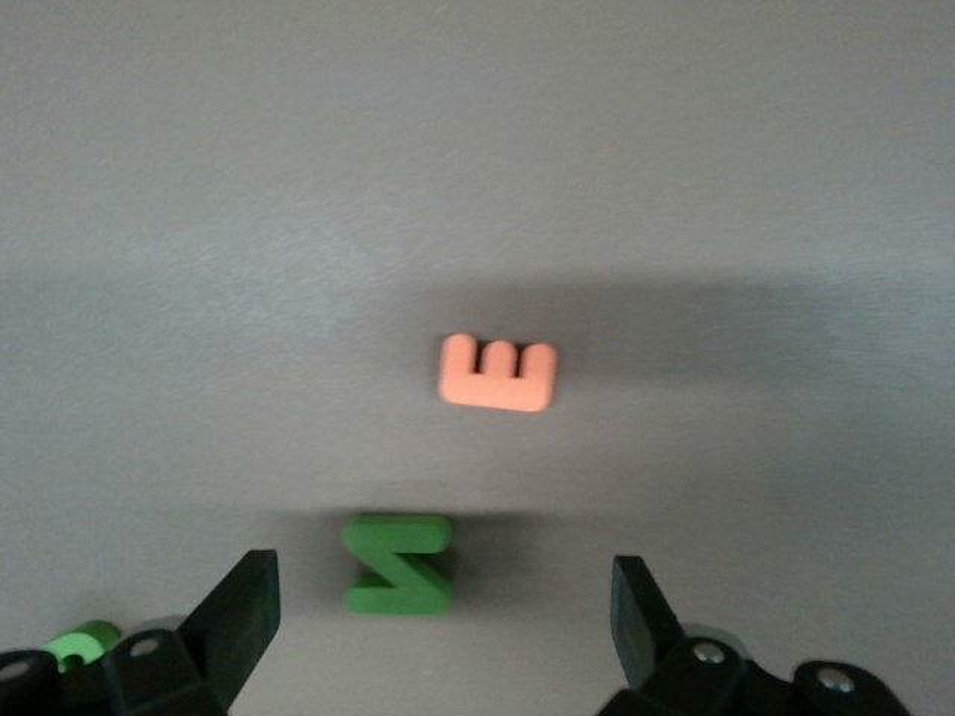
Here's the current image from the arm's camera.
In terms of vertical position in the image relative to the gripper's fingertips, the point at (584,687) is further down.
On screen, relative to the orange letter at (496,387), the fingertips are lower.
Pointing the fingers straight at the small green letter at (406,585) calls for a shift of 0.013 metres to the left and 0.006 metres down.
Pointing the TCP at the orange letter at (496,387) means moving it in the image up.
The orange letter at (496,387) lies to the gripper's right.
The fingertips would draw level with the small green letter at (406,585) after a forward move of 0.011 metres.
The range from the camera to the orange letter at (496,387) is 0.169 metres.
